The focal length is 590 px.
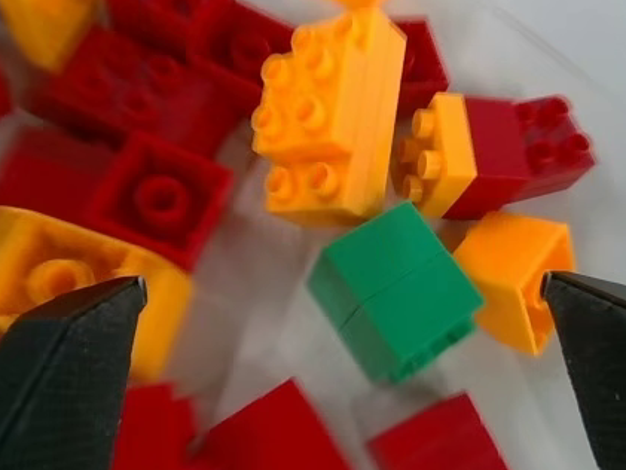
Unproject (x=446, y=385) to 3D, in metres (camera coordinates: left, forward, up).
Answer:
(-0.038, 0.163, -0.042)

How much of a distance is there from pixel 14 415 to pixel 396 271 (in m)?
0.096

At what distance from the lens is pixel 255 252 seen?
0.554 feet

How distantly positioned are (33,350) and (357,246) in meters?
0.085

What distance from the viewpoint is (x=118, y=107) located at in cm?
15.2

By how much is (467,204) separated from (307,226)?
48 millimetres

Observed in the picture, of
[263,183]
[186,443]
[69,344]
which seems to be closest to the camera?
[69,344]

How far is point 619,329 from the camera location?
79 millimetres

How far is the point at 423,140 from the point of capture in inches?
6.65

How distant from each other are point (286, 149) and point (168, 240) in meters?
0.036

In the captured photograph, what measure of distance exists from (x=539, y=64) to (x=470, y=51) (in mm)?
27

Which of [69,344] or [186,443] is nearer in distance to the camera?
[69,344]

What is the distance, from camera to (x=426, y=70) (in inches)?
7.17

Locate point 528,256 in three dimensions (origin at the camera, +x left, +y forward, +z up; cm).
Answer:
(-5.8, 15.6, -0.6)

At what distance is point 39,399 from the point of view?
0.211 ft

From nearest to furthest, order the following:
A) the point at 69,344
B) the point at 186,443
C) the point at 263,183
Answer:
the point at 69,344 < the point at 186,443 < the point at 263,183

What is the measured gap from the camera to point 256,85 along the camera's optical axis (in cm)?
16.2

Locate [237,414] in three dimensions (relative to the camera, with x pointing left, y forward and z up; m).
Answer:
(0.018, 0.136, -0.042)

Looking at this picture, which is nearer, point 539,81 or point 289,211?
point 289,211

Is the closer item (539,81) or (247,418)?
(247,418)

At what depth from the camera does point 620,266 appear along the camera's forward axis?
193 mm

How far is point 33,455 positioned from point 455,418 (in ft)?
0.352

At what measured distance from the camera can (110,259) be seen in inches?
5.11
